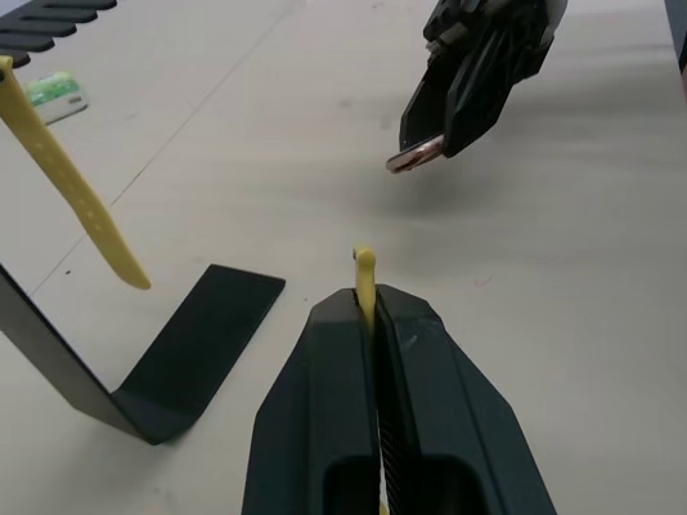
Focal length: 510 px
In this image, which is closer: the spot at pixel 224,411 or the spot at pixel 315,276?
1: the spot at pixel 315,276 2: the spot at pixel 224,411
2
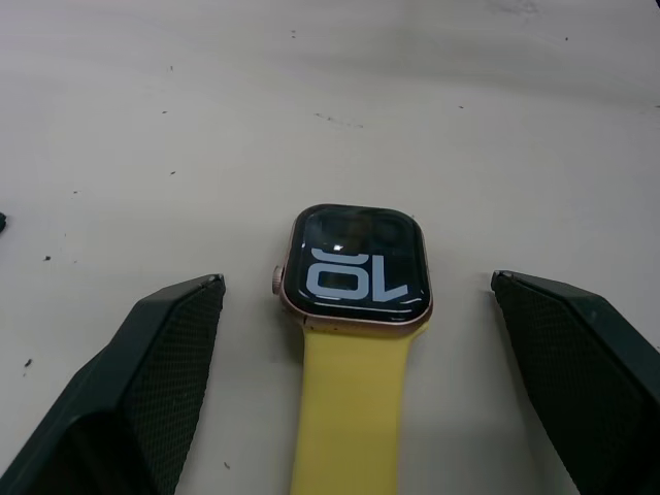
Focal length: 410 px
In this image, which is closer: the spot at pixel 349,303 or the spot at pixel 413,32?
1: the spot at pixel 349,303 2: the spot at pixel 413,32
1
